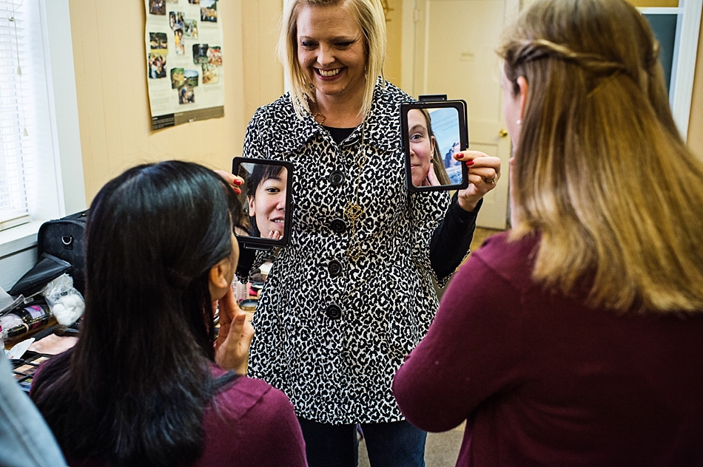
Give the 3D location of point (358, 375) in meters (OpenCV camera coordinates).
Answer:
(0.02, 0.31, 1.41)

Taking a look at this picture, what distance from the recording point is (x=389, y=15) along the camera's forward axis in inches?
196

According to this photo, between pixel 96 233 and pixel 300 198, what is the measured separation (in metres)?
0.63

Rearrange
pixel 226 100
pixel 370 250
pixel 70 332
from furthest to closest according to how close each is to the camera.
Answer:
pixel 226 100 → pixel 70 332 → pixel 370 250

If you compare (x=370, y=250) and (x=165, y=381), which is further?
(x=370, y=250)

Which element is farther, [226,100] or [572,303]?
[226,100]

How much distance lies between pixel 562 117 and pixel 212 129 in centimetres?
229

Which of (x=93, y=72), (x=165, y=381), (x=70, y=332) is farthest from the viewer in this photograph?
(x=93, y=72)

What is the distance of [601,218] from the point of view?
0.70m

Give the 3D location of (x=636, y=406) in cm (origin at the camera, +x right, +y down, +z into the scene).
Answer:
(31, 19, 71)

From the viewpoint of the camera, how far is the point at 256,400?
2.83 feet

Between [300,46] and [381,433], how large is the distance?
870 mm

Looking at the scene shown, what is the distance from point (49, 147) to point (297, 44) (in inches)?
36.2

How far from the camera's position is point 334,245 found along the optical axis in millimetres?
1412

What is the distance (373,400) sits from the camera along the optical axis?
4.58 feet

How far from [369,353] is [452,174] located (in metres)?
0.43

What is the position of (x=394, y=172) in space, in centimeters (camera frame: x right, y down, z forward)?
(9, -13, 142)

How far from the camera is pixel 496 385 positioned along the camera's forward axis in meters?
0.77

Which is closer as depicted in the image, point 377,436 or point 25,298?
point 377,436

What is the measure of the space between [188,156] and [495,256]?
2128mm

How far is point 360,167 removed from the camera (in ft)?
4.63

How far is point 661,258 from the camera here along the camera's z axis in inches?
27.0

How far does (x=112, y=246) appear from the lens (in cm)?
83
